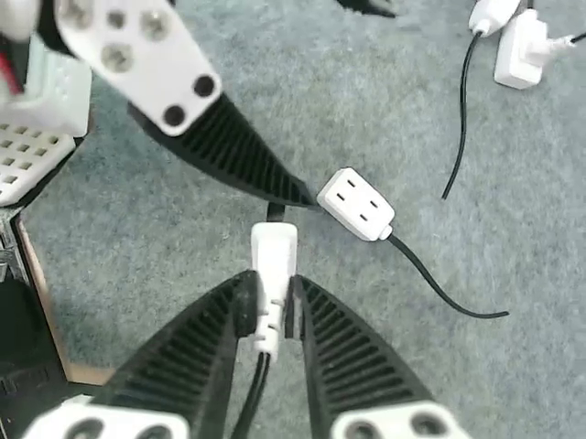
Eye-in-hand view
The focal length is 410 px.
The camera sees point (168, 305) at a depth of 0.27 m.
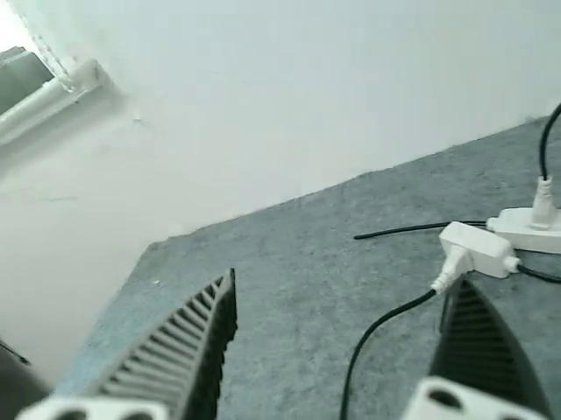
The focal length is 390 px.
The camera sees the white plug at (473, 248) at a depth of 0.30 m.
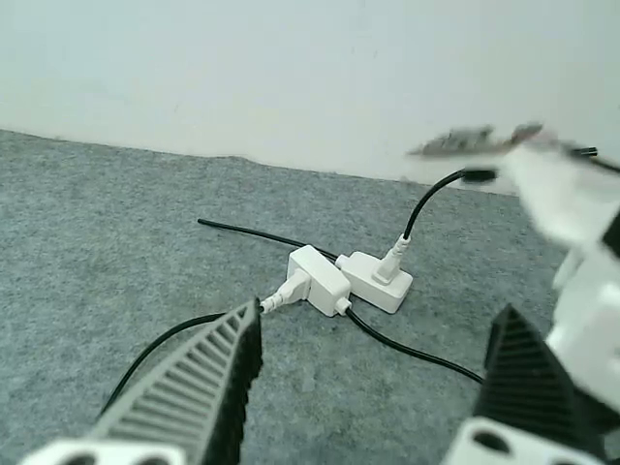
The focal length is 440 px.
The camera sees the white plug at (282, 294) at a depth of 0.29 m.
